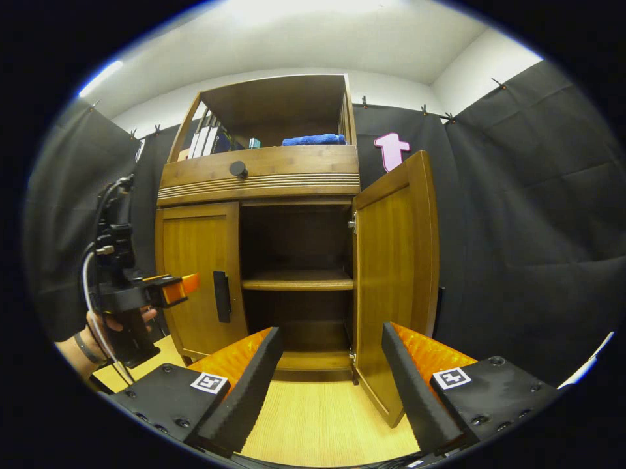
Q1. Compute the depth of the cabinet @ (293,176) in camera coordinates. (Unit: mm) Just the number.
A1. 486

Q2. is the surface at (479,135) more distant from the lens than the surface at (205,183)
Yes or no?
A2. Yes.

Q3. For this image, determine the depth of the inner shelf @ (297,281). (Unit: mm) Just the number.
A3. 529

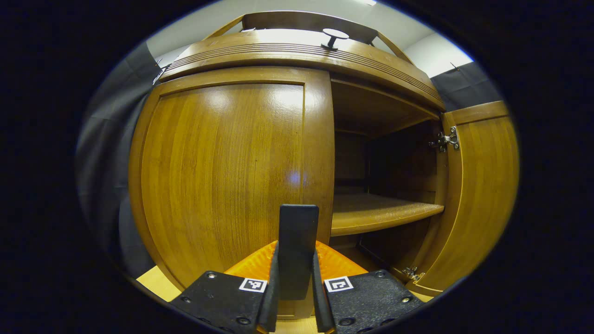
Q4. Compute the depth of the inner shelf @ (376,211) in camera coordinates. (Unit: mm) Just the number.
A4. 212

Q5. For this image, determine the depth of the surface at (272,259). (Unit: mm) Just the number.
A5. 97

